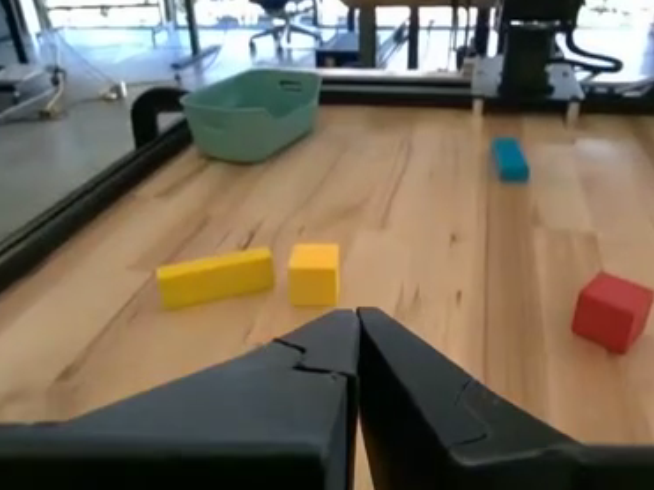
* **farther item, the surface at x=117, y=240 vs the surface at x=431, y=446:** The surface at x=117, y=240.
* **the surface at x=175, y=203 distance to camera:** 505 millimetres.
* **d(the surface at x=117, y=240, the surface at x=29, y=203):** 2319 millimetres.
* **the surface at x=304, y=226 depth value:** 463 millimetres.
